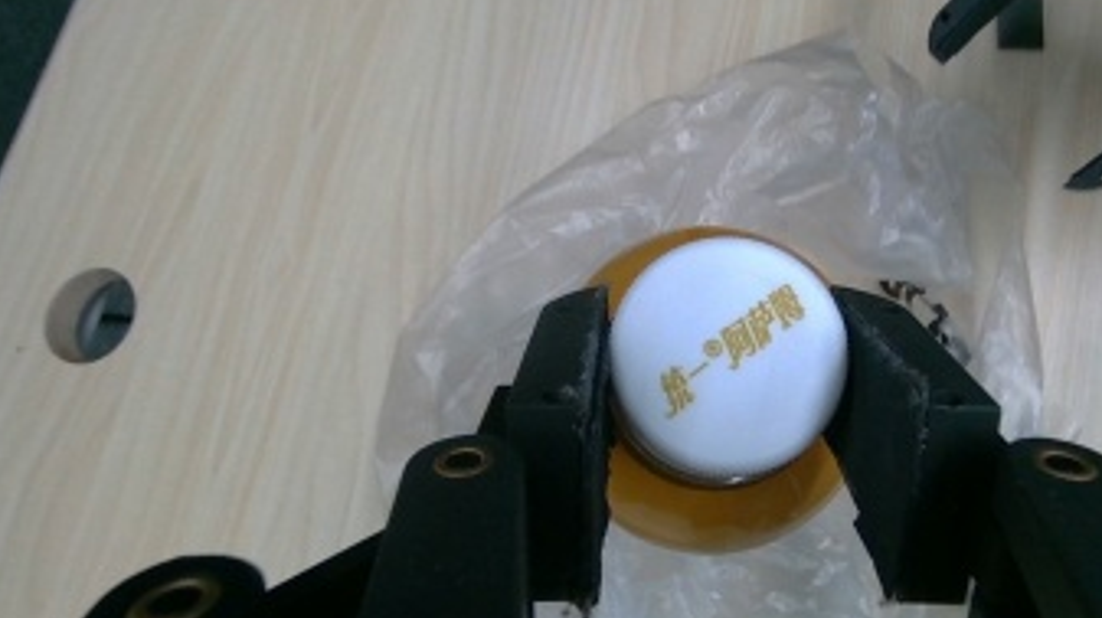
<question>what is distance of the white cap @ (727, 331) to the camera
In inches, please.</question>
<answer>3.5</answer>
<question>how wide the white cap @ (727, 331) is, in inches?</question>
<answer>1.2</answer>
